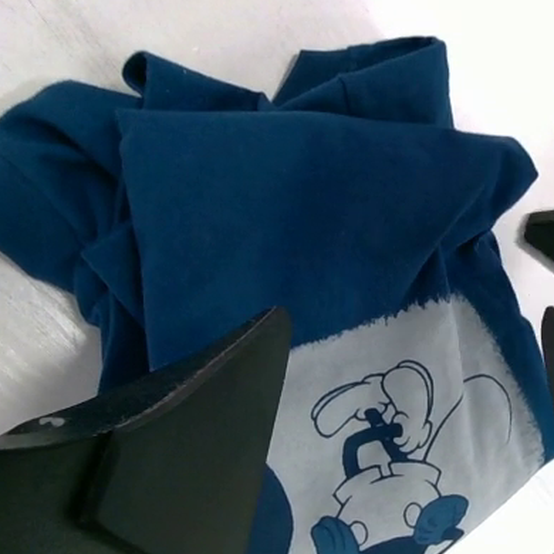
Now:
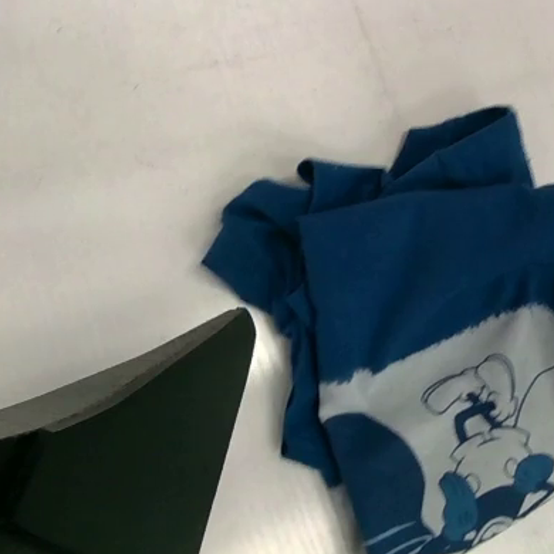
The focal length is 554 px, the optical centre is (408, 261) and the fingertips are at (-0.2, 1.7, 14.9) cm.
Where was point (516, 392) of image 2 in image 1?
[432, 416]
